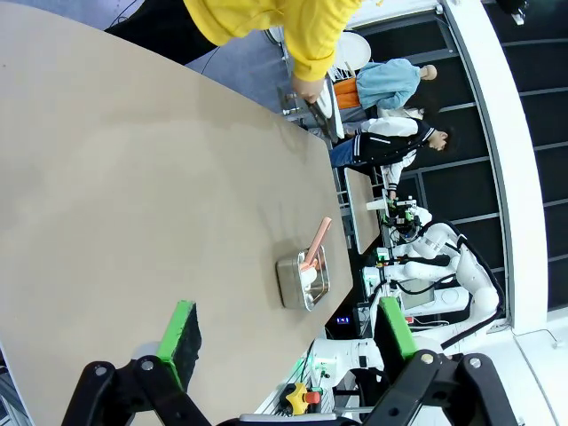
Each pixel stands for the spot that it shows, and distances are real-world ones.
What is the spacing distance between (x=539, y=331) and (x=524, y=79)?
11.515 feet

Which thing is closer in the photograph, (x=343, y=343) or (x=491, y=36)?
(x=343, y=343)

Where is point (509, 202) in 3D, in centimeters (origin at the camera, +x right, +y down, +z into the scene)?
(297.1, -19.9, 350.4)

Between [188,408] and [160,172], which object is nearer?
[188,408]

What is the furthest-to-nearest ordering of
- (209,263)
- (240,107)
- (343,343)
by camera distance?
(343,343)
(240,107)
(209,263)

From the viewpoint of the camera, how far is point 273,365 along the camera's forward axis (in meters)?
0.572

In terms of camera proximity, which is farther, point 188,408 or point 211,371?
point 211,371

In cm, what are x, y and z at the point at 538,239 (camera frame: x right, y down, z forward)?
(340.4, 28.4, 334.8)

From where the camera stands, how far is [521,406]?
2224 millimetres

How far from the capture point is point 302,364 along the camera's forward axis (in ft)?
3.349

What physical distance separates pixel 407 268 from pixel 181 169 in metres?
1.950

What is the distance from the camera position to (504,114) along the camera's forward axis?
134.70 inches

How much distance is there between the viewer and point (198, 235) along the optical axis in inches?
17.76

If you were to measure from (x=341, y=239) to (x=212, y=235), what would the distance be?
0.781 metres

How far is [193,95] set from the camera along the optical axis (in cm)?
49.2

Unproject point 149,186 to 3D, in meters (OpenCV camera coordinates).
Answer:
(-0.167, -0.039, 0.378)

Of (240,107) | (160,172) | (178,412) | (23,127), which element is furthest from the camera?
(240,107)

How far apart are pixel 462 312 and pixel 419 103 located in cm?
310.8

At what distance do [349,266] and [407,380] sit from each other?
116.3cm

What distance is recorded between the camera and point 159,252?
37.5 cm

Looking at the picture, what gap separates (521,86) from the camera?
3262 millimetres

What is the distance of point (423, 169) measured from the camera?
427.0 cm

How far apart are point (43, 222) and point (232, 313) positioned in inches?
12.73
